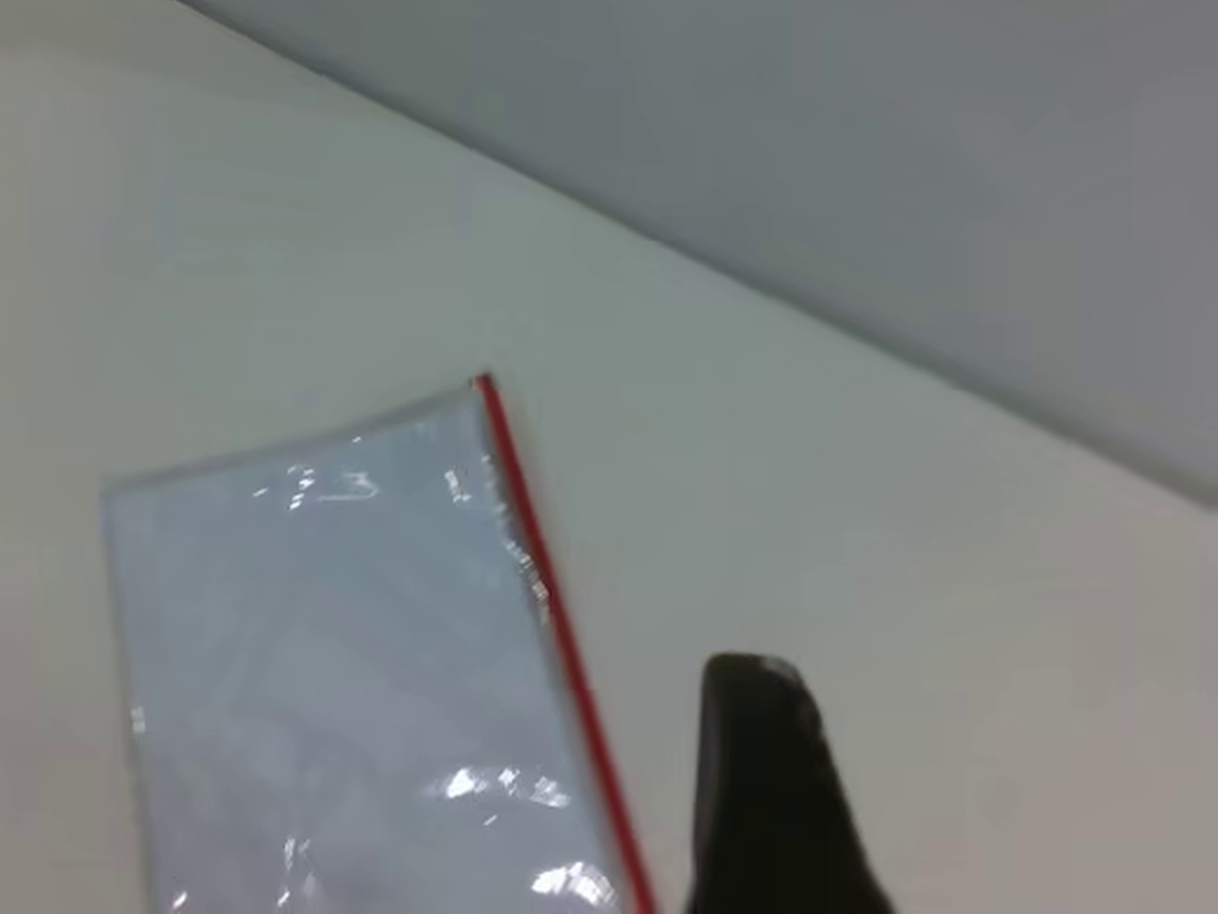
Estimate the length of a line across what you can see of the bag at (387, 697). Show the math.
Real size ≈ 23.5 cm
Opposite edges: (137, 772), (576, 641)
Size in pixels = √((576 − 137)² + (772 − 641)²) = 458 px
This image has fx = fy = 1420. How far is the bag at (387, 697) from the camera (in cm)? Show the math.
Distance from the camera = focal length × real size / size in pixels = 1420 × 23.5 / 458 = 72.9 cm
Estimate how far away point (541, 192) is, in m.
0.924
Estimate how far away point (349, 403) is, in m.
0.838
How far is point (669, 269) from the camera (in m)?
0.889
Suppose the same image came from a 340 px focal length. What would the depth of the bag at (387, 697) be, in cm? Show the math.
Distance from the camera = focal length × real size / size in pixels = 340 × 23.5 / 458 = 17.4 cm
